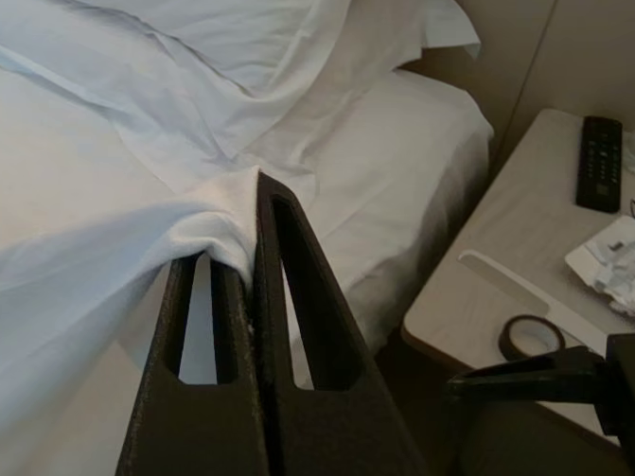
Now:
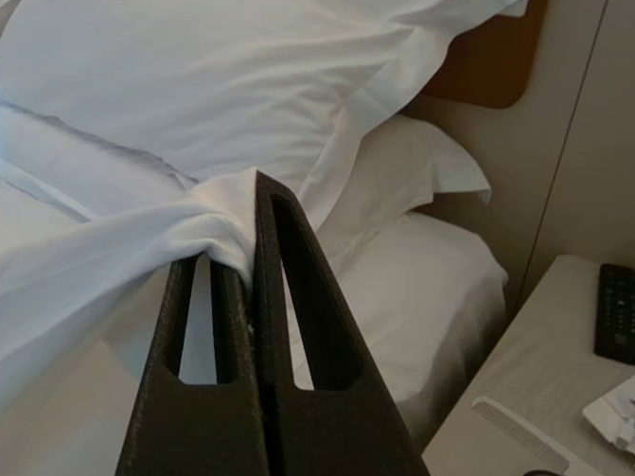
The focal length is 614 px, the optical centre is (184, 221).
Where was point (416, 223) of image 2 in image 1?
[404, 81]
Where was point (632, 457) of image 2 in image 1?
[608, 298]
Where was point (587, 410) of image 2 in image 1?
[568, 257]
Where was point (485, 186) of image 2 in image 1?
[473, 40]
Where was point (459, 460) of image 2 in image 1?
[446, 310]
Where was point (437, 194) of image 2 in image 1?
[425, 49]
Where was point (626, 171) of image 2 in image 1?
[621, 18]
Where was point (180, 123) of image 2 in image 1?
out of view
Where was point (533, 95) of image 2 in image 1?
out of view
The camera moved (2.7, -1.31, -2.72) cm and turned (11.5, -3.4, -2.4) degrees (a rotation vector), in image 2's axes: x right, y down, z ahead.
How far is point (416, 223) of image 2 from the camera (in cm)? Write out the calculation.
Same point in image 1: (404, 81)
Lens distortion: small
Corrected for the turn = (404, 81) rotated by (-11.5, 3.4, 2.4) degrees = (443, 215)
Shift in x = 443 − 416 = 27 px
Pixels from centre = 443 − 184 = 259 px
Depth = (focal length × move right − pixels from centre × move ahead) / shift = (614 × 2.7 − 259 × (-2.72)) / 27 = (1657.8 − (-704.48)) / 27 = 2362.28 / 27 = 87.5 cm
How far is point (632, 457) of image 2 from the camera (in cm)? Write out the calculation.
Same point in image 1: (608, 298)
Lens distortion: too large to triangulate
Depth ≈ 60.1 cm
